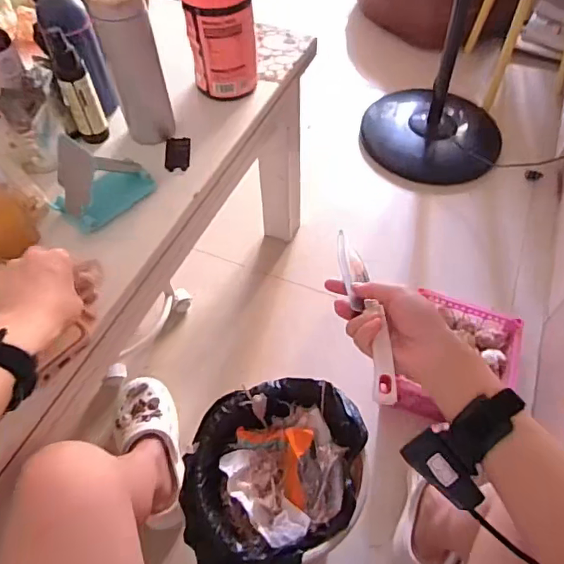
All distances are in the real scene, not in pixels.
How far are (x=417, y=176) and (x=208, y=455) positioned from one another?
103.7cm

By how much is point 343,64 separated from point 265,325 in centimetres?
139.5

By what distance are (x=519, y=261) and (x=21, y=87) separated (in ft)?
3.572

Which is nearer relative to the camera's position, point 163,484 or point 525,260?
point 163,484

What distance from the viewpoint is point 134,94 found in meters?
0.667

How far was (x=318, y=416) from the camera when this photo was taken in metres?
0.738

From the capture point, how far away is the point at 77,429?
0.987 meters

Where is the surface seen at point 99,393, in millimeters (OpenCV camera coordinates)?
(-357, 220, 1031)

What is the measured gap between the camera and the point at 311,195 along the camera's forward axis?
1.370 m

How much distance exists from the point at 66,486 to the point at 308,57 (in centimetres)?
75.0

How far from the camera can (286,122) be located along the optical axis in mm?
952

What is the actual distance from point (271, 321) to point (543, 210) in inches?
33.00

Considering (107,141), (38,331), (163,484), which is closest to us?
(38,331)

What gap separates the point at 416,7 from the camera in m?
1.741

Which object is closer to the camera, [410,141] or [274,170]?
[274,170]

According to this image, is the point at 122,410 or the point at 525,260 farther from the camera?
the point at 525,260

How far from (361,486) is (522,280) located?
75.4cm

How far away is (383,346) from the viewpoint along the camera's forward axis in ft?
1.513

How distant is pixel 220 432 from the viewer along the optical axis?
722 mm

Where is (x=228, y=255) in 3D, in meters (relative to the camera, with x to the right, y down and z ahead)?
(-0.123, -0.063, 1.208)

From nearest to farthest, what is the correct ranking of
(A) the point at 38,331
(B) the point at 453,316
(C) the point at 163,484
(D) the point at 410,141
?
(A) the point at 38,331 < (C) the point at 163,484 < (B) the point at 453,316 < (D) the point at 410,141

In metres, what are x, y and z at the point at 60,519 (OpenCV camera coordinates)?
(-0.183, 0.198, 0.439)

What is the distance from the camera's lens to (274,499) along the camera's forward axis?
70.0cm
